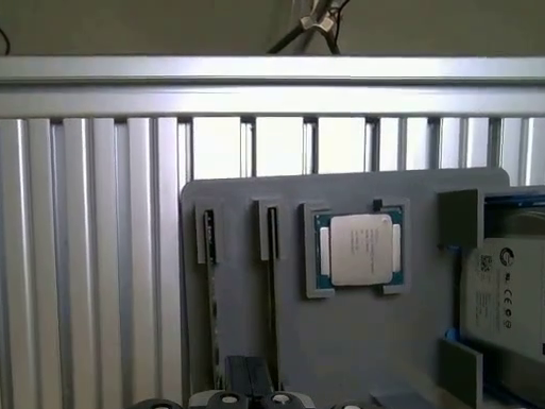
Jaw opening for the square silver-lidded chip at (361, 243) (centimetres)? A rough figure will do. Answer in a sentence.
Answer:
To grasp the square silver-lidded chip at (361, 243), the gripper must open about 4 cm.
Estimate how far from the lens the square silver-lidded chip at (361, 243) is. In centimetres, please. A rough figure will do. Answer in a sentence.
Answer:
Measured from the camera, the square silver-lidded chip at (361, 243) is 25 cm away.
